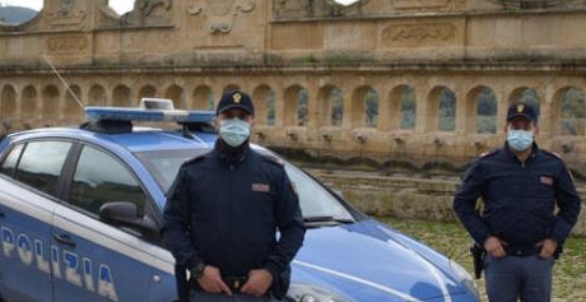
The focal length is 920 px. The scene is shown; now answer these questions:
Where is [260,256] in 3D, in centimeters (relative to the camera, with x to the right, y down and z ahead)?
(-17, 54, 467)

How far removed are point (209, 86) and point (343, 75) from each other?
11.2 ft

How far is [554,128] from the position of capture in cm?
1589

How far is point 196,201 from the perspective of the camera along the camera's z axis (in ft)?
15.4

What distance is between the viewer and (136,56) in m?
21.0

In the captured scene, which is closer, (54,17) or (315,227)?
(315,227)

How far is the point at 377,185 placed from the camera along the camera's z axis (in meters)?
16.4

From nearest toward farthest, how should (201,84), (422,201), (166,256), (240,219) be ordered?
(240,219)
(166,256)
(422,201)
(201,84)

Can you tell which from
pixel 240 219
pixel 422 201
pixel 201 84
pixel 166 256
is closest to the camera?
pixel 240 219

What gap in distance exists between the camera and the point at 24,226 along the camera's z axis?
6.88 metres

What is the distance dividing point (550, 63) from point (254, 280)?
12.1m

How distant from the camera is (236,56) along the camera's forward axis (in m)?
19.2

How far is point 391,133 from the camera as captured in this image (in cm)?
1747

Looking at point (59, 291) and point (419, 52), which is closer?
point (59, 291)

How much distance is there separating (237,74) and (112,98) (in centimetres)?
394

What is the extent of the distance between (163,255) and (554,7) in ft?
38.7

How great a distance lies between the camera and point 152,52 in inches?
814

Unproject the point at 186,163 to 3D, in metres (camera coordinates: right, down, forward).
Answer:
(-0.56, 0.07, 4.82)

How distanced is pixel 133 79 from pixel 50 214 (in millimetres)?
14734

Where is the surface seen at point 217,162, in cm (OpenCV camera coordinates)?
(-39, 6, 476)

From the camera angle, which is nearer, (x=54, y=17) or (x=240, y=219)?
(x=240, y=219)

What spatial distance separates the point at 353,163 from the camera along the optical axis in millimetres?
17777

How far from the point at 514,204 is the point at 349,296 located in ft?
4.35
